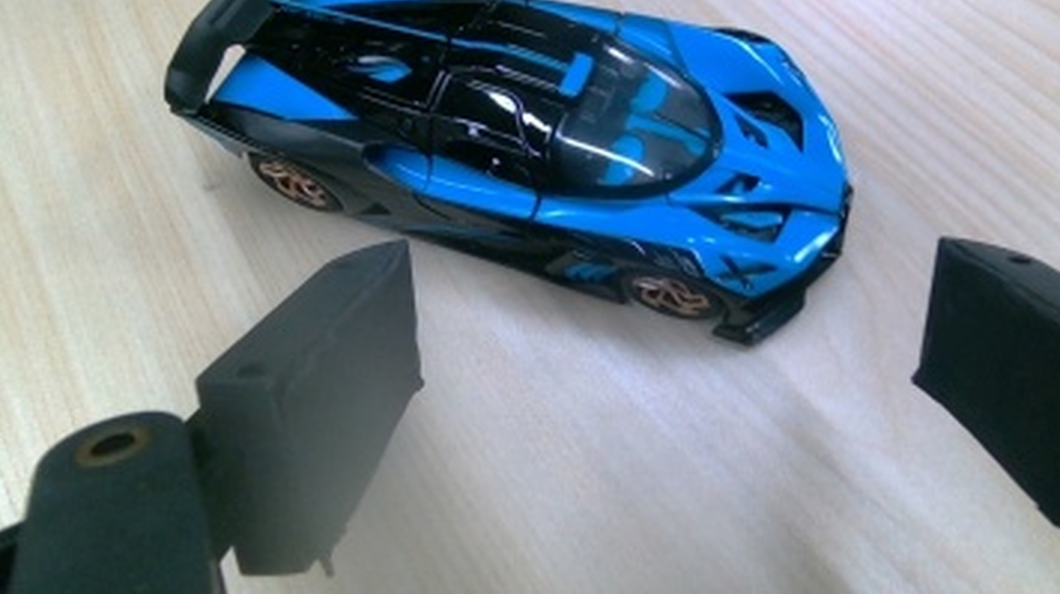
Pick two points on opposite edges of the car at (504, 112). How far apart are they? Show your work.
Real span ≈ 14.7 cm
Edge pixels: (197, 14), (846, 221)
Span in pixels = √((846 − 197)² + (221 − 14)²) = 681 px
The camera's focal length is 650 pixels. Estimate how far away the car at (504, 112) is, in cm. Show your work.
Depth = focal length × real span ÷ span in pixels = 650 × 14.7 ÷ 681 = 14.0 cm
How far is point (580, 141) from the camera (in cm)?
12.9
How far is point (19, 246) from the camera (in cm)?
15.4
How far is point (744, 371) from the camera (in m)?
0.137
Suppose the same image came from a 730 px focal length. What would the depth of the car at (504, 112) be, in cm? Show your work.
Depth = focal length × real span ÷ span in pixels = 730 × 14.7 ÷ 681 = 15.8 cm
